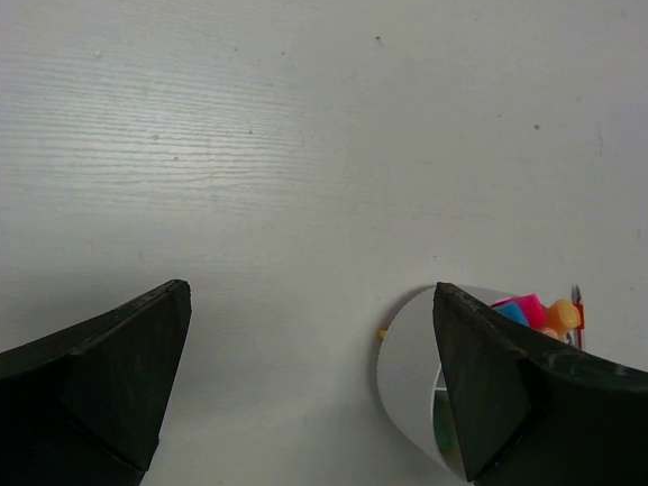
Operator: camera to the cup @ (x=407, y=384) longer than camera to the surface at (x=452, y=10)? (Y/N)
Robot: N
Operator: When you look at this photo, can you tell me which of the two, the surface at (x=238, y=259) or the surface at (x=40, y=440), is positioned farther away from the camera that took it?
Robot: the surface at (x=238, y=259)
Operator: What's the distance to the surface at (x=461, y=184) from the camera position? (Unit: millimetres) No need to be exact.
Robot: 425mm
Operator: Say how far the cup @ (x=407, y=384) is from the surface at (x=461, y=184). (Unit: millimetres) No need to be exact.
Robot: 199mm
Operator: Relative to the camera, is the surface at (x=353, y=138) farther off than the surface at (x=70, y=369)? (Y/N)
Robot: Y
